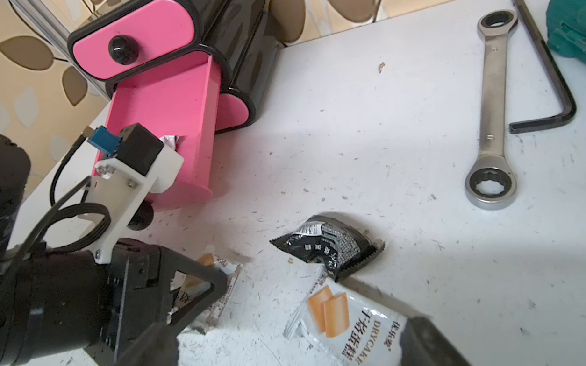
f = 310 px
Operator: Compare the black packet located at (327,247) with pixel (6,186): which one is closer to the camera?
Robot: pixel (6,186)
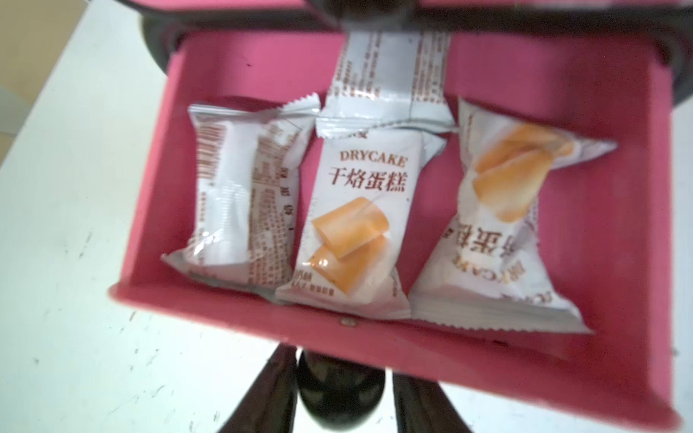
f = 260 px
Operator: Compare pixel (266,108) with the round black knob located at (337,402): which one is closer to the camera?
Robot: round black knob located at (337,402)
